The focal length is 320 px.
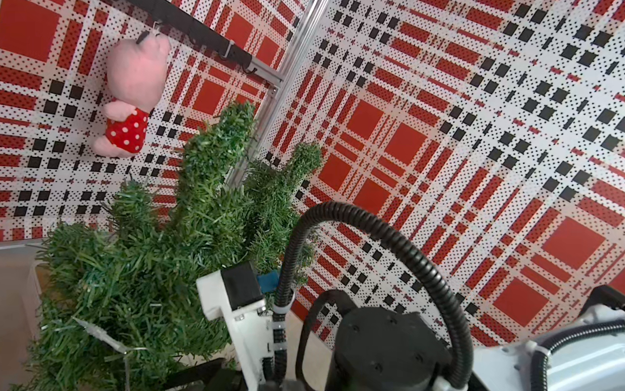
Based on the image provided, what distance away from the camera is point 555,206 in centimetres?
68.0

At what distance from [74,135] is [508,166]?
2.751 ft

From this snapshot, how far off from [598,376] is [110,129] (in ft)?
2.12

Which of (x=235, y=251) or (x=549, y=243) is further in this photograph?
(x=549, y=243)

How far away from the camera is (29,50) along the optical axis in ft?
1.44

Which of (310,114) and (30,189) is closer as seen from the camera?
(30,189)

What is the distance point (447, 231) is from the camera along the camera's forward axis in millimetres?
753

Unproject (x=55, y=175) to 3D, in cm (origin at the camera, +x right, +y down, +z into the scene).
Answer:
(-48.3, -3.6, 56.3)

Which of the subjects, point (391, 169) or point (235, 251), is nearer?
point (235, 251)

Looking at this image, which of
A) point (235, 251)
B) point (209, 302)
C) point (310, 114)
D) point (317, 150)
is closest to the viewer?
point (209, 302)

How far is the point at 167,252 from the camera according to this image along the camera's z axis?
28.9 cm

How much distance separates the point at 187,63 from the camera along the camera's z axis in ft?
2.16

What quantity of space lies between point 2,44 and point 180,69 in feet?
0.95

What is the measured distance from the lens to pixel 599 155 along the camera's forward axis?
25.82 inches

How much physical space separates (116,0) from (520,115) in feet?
2.48

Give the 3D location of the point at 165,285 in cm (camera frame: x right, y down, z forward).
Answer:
(-13.2, 7.6, 27.4)

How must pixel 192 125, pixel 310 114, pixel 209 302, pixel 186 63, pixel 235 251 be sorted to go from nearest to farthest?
1. pixel 209 302
2. pixel 235 251
3. pixel 186 63
4. pixel 192 125
5. pixel 310 114

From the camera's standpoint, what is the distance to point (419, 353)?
0.18 metres

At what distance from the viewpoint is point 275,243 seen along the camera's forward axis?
0.51 meters

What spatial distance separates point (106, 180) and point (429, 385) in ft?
2.34

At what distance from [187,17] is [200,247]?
1.412 ft

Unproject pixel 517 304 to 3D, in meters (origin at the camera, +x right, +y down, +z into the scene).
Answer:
(0.411, 0.211, 0.702)

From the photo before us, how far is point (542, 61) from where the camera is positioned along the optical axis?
69.1cm
